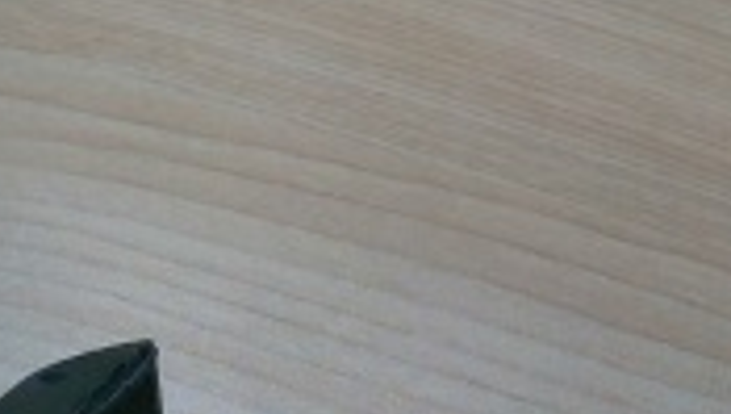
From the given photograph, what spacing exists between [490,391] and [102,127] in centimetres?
9.6

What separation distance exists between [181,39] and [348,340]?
3.31 inches

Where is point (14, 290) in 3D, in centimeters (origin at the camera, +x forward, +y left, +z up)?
(17.0, 6.2, -1.6)

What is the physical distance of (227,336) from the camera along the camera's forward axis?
16.0cm

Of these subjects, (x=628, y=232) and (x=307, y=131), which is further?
(x=307, y=131)

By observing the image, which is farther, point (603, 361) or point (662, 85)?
point (662, 85)

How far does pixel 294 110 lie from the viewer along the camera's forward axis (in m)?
0.19

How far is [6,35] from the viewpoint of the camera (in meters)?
0.21

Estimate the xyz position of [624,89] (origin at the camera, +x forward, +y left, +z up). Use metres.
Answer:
(0.187, -0.054, 0.024)

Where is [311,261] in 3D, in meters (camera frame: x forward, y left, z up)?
(0.168, 0.009, -0.010)

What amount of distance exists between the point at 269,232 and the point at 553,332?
0.06m

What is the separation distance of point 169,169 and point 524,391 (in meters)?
0.08

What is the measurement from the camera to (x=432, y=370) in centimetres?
15.2

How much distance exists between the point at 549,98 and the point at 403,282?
53 millimetres

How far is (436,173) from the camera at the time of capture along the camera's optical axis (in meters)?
0.18

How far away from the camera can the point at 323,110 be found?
0.625ft

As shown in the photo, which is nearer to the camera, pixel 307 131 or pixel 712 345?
pixel 712 345

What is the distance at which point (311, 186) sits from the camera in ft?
0.59

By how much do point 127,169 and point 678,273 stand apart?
10.7cm

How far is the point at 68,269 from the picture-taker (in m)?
0.17

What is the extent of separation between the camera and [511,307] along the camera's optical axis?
6.23 inches
